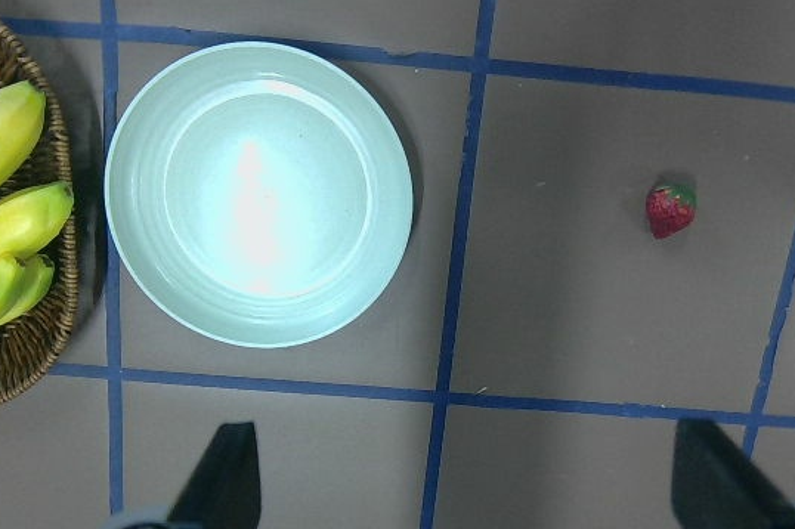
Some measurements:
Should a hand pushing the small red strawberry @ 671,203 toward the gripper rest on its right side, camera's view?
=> yes
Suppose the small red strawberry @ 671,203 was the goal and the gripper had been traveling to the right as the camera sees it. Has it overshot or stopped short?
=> stopped short
